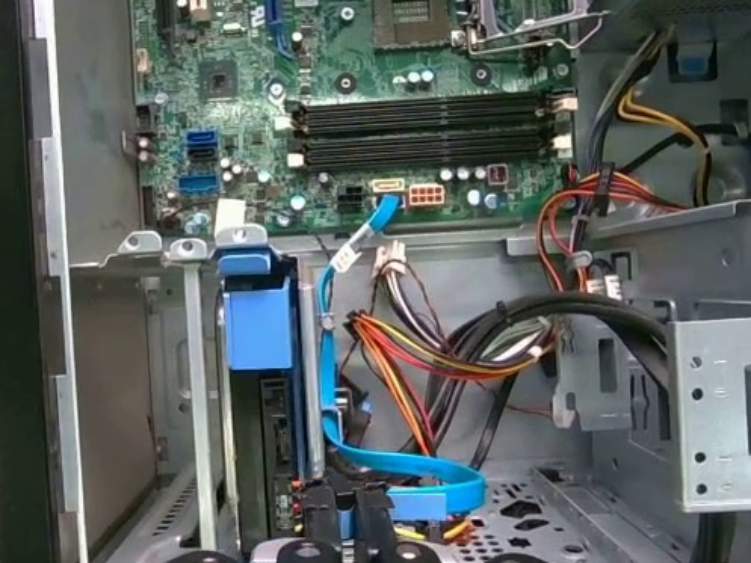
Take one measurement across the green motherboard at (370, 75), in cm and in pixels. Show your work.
Physical size ~ 24.2 cm
Edges: (136, 78), (572, 73)
Apparent size = sqrt((572 - 136)**2 + (78 - 73)**2) = 436 px
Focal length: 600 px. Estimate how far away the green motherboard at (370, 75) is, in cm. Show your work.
Distance = focal length * physical size / apparent size = 600 * 24.2 / 436 = 33.3 cm
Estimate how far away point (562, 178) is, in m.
0.326
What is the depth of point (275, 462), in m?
0.202
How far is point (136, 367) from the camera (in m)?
0.328
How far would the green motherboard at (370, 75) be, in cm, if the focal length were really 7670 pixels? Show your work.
Distance = focal length * physical size / apparent size = 7670 * 24.2 / 436 = 425.7 cm
